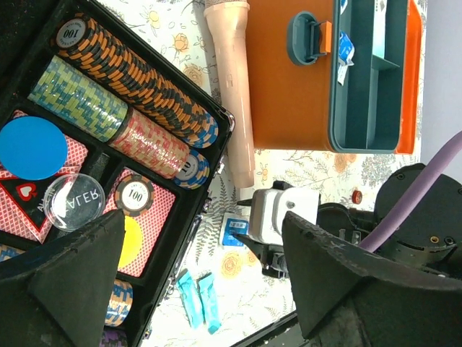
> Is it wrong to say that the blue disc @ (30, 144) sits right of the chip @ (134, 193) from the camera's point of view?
yes
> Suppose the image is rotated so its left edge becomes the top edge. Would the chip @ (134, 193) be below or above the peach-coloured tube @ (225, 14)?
above
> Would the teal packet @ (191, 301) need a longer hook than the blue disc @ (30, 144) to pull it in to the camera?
yes
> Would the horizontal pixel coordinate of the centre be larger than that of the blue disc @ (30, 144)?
yes
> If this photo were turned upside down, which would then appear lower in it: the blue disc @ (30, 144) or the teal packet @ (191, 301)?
the blue disc
